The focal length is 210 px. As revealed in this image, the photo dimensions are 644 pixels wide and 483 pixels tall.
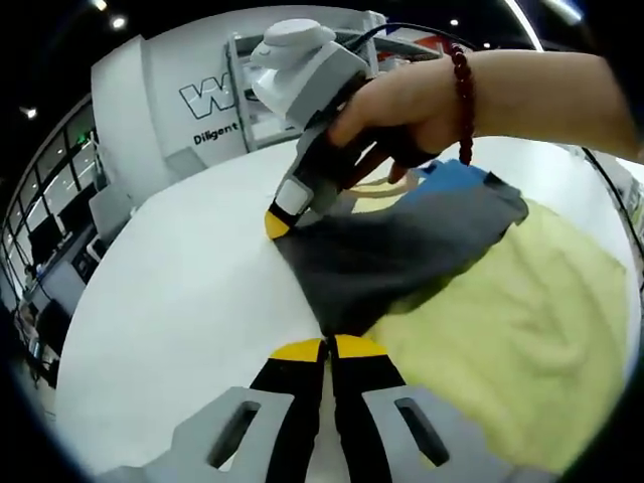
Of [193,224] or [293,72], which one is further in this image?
[193,224]

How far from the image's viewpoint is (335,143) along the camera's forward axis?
114 mm

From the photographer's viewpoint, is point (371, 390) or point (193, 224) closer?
point (371, 390)

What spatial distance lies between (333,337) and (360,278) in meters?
0.052

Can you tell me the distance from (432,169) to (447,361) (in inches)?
12.01

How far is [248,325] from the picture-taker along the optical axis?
0.140 m

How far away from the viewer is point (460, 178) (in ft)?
0.844

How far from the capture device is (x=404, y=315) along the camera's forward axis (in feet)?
0.409

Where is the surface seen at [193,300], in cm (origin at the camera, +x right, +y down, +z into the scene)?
(-12.5, 5.5, 16.7)

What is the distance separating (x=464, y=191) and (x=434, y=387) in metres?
0.238

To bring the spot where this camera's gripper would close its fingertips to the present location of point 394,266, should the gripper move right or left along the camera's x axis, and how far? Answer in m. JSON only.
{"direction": "right", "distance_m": 0.053}

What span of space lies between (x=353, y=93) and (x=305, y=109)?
0.104ft

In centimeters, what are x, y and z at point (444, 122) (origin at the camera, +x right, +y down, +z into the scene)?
(6.7, -6.8, 9.5)

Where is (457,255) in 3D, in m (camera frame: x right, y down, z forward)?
(0.107, 0.011, 0.151)

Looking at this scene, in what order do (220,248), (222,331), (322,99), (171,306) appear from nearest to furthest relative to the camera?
(322,99), (222,331), (171,306), (220,248)

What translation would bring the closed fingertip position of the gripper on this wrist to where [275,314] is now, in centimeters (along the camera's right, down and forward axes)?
(-3.5, 0.2, 2.1)

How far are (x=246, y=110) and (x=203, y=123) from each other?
2.508 ft

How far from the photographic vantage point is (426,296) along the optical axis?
13.3cm

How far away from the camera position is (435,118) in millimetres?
94

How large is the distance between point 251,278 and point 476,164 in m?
0.459

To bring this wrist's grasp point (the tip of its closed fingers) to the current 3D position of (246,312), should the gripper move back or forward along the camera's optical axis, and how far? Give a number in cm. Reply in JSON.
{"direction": "forward", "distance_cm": 2.6}

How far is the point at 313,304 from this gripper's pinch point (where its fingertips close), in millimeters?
19

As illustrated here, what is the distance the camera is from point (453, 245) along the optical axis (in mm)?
160

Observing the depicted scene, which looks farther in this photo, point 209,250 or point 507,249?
point 209,250

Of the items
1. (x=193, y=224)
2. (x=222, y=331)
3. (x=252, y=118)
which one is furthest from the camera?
(x=252, y=118)

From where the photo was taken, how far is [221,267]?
20.2 centimetres

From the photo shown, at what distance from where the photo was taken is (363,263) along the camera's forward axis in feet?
0.519
